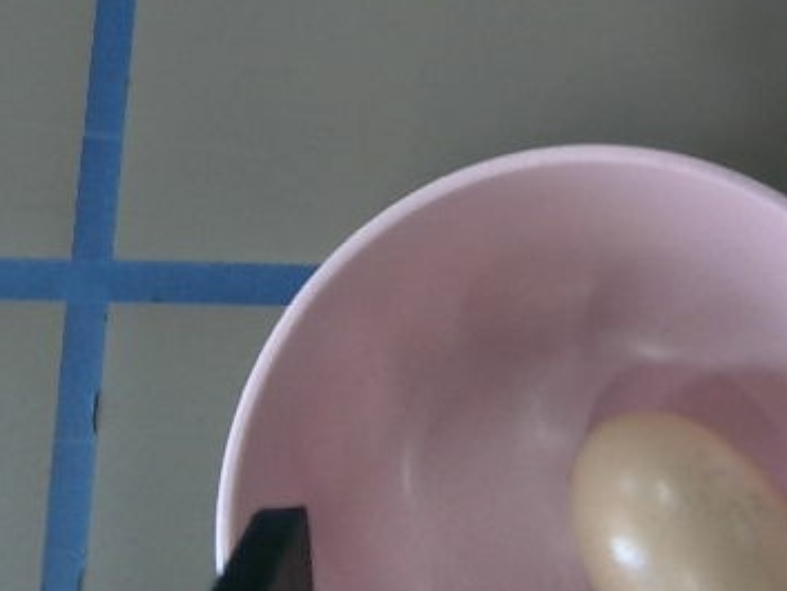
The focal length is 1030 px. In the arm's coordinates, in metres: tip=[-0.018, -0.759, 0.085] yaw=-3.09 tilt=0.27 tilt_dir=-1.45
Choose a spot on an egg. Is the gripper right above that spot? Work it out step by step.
Egg: pixel (692, 545)
Spot straight below the gripper: (603, 480)
Error right in the picture ≈ 0.017 m
Error up in the picture ≈ -0.011 m
Picture right, in the arm's axes = (cos(yaw), sin(yaw)) = (cos(-3.09), sin(-3.09)) = (-0.999, -0.052)
Picture up, in the arm's axes = (-sin(yaw), cos(yaw)) = (0.052, -0.999)
Move = error right × picture right + error up × picture up = 0.017 × (-0.999, -0.052) + (-0.011) × (0.052, -0.999) = (-0.018, 0.010) m
Target = tip + move = (-0.018, -0.759) + (-0.018, 0.010) = (-0.036, -0.749) m
Distance to move = √((-0.018)² + 0.010²) = 0.021 m
Lined up (within 0.02 m)? 0.021 ≥ 0.02, so no
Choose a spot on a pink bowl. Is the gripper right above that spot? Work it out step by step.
Pink bowl: pixel (558, 288)
Spot straight below the gripper: (603, 480)
Error right in the picture ≈ -0.008 m
Error up in the picture ≈ 0.039 m
Picture right, in the arm's axes = (cos(yaw), sin(yaw)) = (cos(-3.09), sin(-3.09)) = (-0.999, -0.052)
Picture up, in the arm's axes = (-sin(yaw), cos(yaw)) = (0.052, -0.999)
Move = error right × picture right + error up × picture up = -0.008 × (-0.999, -0.052) + 0.039 × (0.052, -0.999) = (0.010, -0.039) m
Target = tip + move = (-0.018, -0.759) + (0.010, -0.039) = (-0.008, -0.798) m
Distance to move = √(0.010² + (-0.039)²) = 0.040 m
Lined up (within 0.02 m)? 0.040 ≥ 0.02, so no
